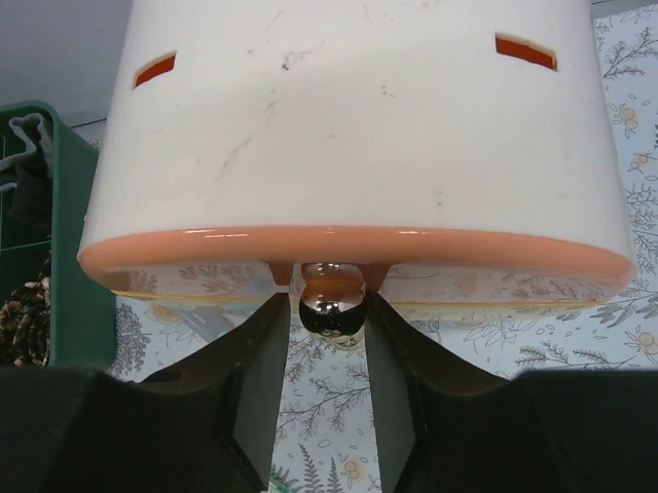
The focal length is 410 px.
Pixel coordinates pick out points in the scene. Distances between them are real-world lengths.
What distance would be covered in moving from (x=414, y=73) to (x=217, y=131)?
0.056m

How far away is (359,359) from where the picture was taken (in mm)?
336

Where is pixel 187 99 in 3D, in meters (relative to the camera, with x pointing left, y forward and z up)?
(0.041, 0.117, 0.044)

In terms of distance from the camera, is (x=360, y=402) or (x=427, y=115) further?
(x=360, y=402)

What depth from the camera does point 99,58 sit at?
13.71 inches

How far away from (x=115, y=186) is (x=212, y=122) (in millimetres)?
42

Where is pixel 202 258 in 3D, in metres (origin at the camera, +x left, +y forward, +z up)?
(0.035, 0.110, -0.002)

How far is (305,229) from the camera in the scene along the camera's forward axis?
100 millimetres

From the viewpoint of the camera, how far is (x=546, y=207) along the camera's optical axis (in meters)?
0.106

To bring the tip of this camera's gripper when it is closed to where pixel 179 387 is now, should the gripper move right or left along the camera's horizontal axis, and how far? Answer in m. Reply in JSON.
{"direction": "left", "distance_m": 0.023}

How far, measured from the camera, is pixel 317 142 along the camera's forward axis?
4.09 inches

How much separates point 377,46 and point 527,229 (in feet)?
0.207

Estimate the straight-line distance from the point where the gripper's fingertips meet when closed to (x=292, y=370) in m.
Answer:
0.210

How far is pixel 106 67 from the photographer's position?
1.180 ft

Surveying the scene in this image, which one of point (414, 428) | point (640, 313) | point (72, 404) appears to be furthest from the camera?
point (640, 313)

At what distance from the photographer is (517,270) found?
112mm

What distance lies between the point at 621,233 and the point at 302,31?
0.110 meters

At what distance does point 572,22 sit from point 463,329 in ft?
0.808

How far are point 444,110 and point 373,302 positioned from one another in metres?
0.061

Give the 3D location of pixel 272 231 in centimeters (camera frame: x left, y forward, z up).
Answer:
(1.4, 10.1, 0.5)

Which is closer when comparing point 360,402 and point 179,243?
point 179,243

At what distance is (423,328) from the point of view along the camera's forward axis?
1.099 ft

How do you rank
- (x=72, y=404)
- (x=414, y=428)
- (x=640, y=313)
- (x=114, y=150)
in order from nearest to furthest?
(x=72, y=404) < (x=414, y=428) < (x=114, y=150) < (x=640, y=313)

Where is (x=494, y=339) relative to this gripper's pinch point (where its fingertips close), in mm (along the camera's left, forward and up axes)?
(-135, 177, -53)

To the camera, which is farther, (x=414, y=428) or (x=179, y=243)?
(x=179, y=243)

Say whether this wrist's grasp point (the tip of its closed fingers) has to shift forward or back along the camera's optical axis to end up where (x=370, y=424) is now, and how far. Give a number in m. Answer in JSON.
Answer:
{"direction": "forward", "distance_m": 0.175}

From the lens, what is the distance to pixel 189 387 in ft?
0.211
